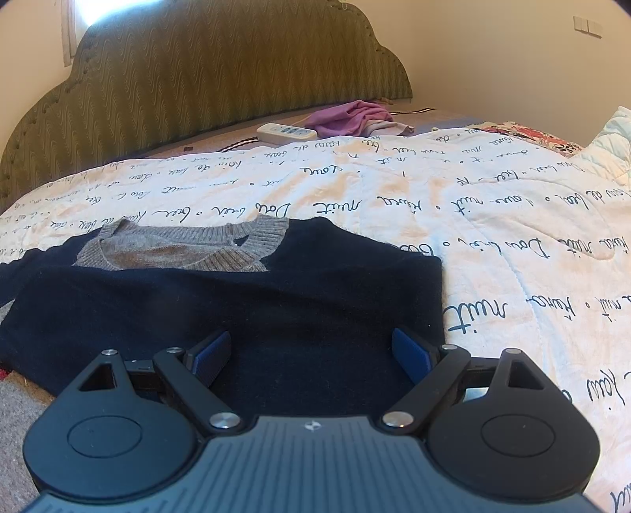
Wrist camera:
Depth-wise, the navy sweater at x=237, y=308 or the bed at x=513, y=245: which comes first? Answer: the navy sweater
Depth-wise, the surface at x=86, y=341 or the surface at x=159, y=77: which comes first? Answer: the surface at x=86, y=341
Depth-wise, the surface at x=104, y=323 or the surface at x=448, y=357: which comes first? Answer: the surface at x=448, y=357
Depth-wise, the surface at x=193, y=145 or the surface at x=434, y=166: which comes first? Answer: the surface at x=434, y=166
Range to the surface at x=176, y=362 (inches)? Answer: 3.2 inches
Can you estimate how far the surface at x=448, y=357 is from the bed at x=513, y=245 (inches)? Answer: 6.3 inches
